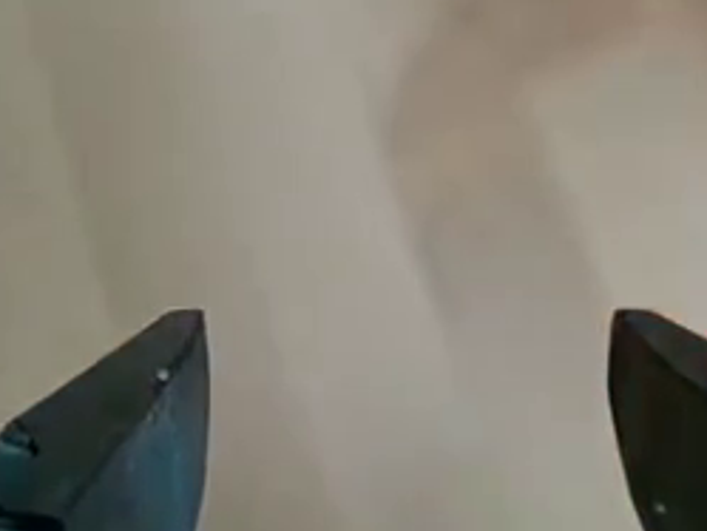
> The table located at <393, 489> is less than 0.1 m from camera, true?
No.
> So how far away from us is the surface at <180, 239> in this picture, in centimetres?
Roughly 27.4 cm.
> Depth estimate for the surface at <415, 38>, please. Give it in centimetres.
Roughly 28.6 cm.
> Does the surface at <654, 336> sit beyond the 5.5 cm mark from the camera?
Yes.
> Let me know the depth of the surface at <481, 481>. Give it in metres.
Roughly 0.255 m.
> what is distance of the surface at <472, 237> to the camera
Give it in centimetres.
Roughly 27.1 cm.
